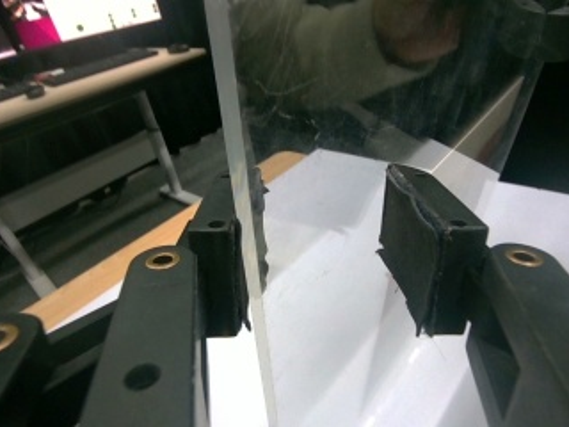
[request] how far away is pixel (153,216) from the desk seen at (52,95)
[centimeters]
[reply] around 86.3 cm
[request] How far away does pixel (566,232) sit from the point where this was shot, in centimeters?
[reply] around 43.9 cm
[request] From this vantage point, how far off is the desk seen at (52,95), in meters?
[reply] around 1.264 m
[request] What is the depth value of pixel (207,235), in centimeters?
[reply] around 8.0 cm
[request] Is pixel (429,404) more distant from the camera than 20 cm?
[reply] yep
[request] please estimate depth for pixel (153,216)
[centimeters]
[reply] around 202.6 cm
